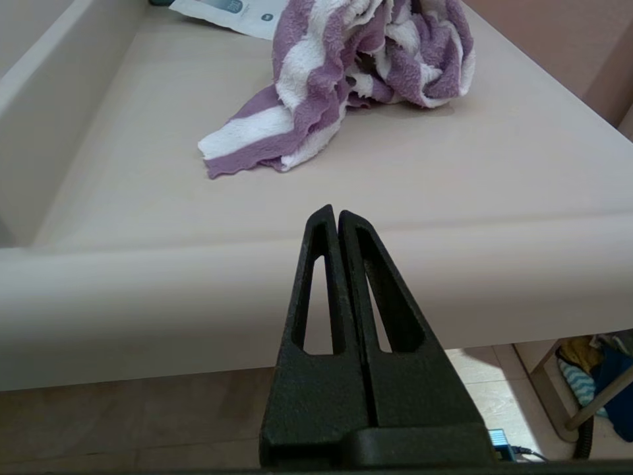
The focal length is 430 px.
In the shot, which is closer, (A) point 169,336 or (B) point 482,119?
(A) point 169,336

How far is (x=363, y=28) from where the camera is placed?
23.4 centimetres

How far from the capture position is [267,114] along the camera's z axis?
24.3cm

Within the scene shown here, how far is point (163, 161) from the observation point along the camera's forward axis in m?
0.257

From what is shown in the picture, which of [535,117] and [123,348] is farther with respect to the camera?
[535,117]

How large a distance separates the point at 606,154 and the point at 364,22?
0.572ft

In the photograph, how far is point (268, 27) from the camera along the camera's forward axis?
38.6 cm

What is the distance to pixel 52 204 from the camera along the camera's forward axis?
22.5cm

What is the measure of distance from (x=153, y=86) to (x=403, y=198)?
0.707 ft

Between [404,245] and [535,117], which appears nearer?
[404,245]

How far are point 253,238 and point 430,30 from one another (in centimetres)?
18.2

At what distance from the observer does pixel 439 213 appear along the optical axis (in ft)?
0.739

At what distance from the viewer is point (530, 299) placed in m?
0.216

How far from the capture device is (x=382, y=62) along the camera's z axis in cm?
26.9

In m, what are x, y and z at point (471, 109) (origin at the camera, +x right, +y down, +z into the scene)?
(0.110, -0.092, 0.304)

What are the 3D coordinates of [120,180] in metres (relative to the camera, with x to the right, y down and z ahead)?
(-0.114, -0.033, 0.244)

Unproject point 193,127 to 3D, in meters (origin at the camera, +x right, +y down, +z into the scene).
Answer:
(-0.083, -0.074, 0.283)

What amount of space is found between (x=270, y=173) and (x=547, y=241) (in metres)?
0.152

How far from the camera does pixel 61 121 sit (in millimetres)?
243

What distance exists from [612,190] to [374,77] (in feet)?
0.516

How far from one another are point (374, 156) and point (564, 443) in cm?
94.8
